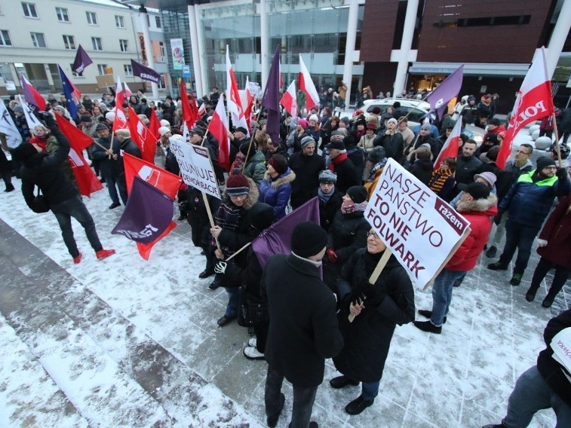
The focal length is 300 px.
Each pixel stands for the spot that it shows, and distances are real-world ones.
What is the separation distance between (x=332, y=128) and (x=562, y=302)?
21.5ft

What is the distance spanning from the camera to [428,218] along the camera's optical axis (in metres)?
2.21

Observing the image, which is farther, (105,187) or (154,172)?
(105,187)

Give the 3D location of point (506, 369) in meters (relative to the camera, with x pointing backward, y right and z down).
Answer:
(-3.54, 2.56, 1.81)

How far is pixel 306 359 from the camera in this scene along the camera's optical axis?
230 cm

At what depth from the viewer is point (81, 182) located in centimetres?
680

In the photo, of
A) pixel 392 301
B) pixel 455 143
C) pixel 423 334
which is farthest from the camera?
pixel 455 143

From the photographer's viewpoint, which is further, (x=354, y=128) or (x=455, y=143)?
(x=354, y=128)

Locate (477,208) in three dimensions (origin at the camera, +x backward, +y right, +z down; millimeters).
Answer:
(-3484, 2198, -65)

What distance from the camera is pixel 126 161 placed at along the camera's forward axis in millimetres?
4678

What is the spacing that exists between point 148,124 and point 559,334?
10.3 metres

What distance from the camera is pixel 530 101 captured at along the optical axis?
15.9 ft

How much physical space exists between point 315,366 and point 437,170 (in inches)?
174

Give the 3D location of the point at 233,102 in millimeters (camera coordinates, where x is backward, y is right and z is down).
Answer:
(-6799, -1170, -2499)

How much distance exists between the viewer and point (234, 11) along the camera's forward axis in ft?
94.7

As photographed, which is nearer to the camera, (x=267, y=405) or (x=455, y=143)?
(x=267, y=405)

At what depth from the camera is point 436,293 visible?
3878 millimetres

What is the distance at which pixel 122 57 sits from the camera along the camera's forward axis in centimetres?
4174

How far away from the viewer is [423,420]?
2.98 metres

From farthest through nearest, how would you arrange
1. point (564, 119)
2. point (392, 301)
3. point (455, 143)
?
point (564, 119), point (455, 143), point (392, 301)

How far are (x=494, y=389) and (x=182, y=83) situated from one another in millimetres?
9431

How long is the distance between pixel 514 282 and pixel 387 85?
24028 millimetres

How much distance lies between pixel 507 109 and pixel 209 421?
2771 cm
